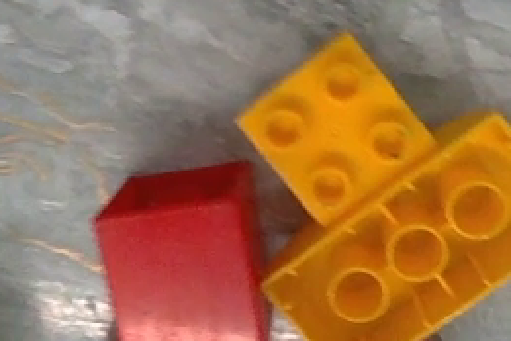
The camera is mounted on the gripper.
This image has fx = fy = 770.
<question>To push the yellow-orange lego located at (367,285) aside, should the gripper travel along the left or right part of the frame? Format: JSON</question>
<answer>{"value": "right"}</answer>
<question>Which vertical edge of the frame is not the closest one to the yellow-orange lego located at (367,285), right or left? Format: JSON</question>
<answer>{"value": "left"}</answer>
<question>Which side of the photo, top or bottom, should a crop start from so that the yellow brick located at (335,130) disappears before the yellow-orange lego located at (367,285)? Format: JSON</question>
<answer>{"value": "top"}</answer>
